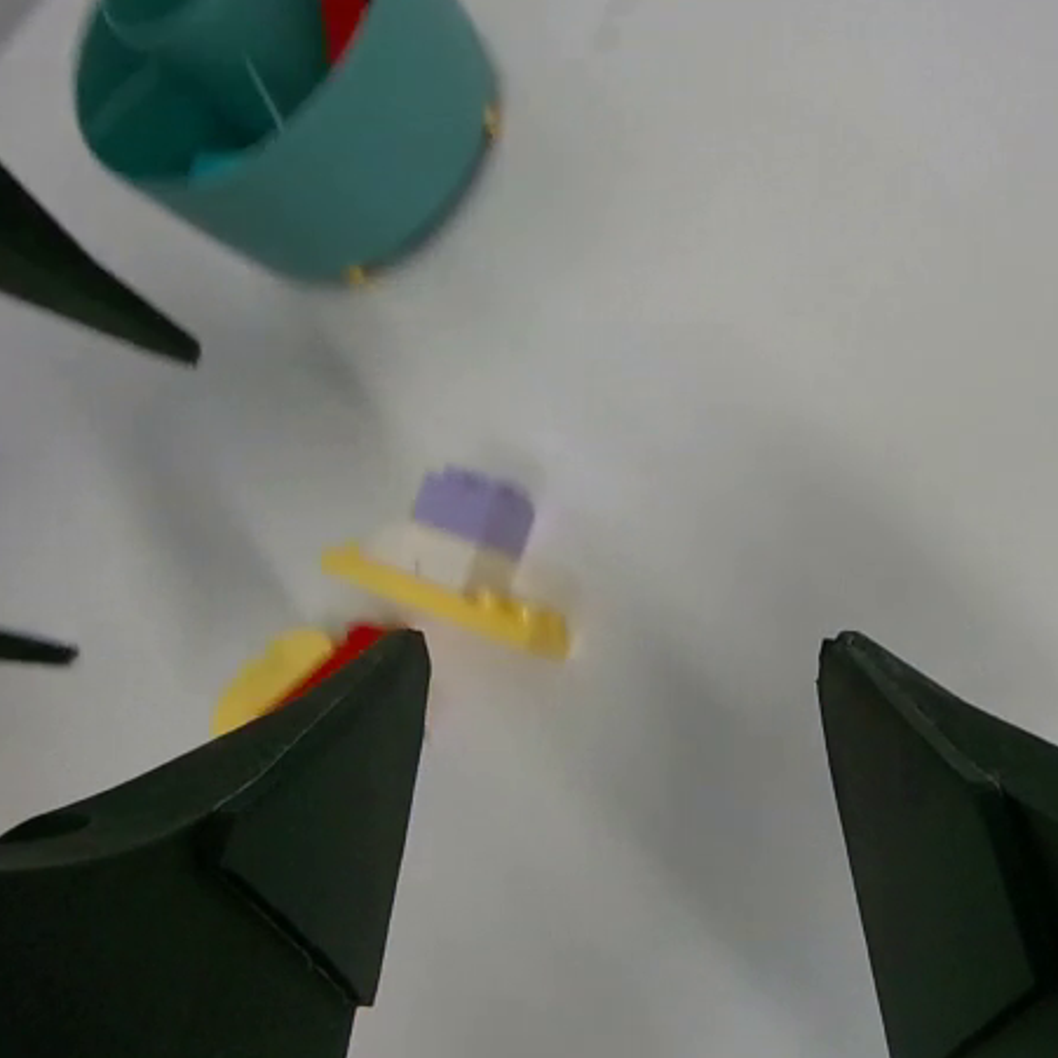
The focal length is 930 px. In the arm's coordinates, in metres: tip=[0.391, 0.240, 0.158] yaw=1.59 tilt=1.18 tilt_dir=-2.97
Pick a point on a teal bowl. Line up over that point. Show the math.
Teal bowl: at (357, 170)
Spot straight below the gripper: (813, 726)
Error right in the picture ≈ -0.142 m
Error up in the picture ≈ 0.203 m
Picture right, in the arm's axes = (cos(yaw), sin(yaw)) = (cos(1.59), sin(1.59)) = (-0.019, 1.000)
Picture up, in the arm's axes = (-sin(yaw), cos(yaw)) = (-1.000, -0.019)
Move = error right × picture right + error up × picture up = -0.142 × (-0.019, 1.000) + 0.203 × (-1.000, -0.019) = (-0.200, -0.146) m
Target = tip + move = (0.391, 0.240) + (-0.200, -0.146) = (0.191, 0.094) m
Length of the move = √((-0.200)² + (-0.146)²) = 0.248 m
Lined up already (within 0.02 m)? 0.248 ≥ 0.02, so no
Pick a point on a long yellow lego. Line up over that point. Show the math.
Long yellow lego: at (498, 615)
Spot straight below the gripper: (813, 726)
Error right in the picture ≈ -0.099 m
Error up in the picture ≈ 0.039 m
Picture right, in the arm's axes = (cos(yaw), sin(yaw)) = (cos(1.59), sin(1.59)) = (-0.019, 1.000)
Picture up, in the arm's axes = (-sin(yaw), cos(yaw)) = (-1.000, -0.019)
Move = error right × picture right + error up × picture up = -0.099 × (-0.019, 1.000) + 0.039 × (-1.000, -0.019) = (-0.037, -0.100) m
Target = tip + move = (0.391, 0.240) + (-0.037, -0.100) = (0.354, 0.140) m
Length of the move = √((-0.037)² + (-0.100)²) = 0.107 m
Lined up already (within 0.02 m)? 0.107 ≥ 0.02, so no
